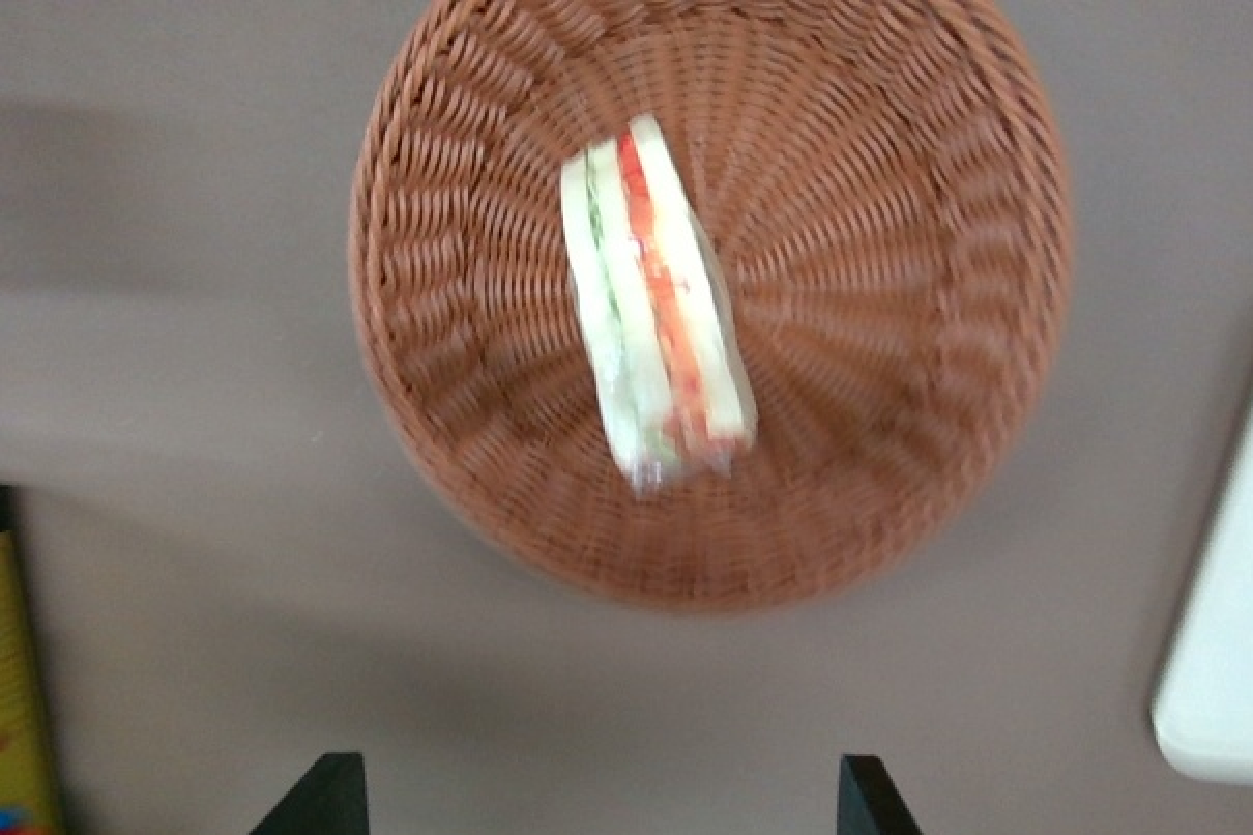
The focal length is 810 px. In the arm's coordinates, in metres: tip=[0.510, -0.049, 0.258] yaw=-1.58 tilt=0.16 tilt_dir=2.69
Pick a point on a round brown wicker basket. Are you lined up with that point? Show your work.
Round brown wicker basket: at (912, 270)
Where the gripper would land: (676, 452)
Gap right in the picture ≈ 0.108 m
Gap up in the picture ≈ 0.088 m
Picture right, in the arm's axes = (cos(yaw), sin(yaw)) = (cos(-1.58), sin(-1.58)) = (-0.009, -1.000)
Picture up, in the arm's axes = (-sin(yaw), cos(yaw)) = (1.000, -0.009)
Move = gap right * picture right + gap up * picture up = 0.108 * (-0.009, -1.000) + 0.088 * (1.000, -0.009) = (0.087, -0.109) m
New position = tip + move = (0.510, -0.049) + (0.087, -0.109) = (0.597, -0.158) m
Length of the move = sqrt(0.087^2 + (-0.109)^2) = 0.139 m
Lined up (within 0.02 m)? 0.139 >= 0.02, so no
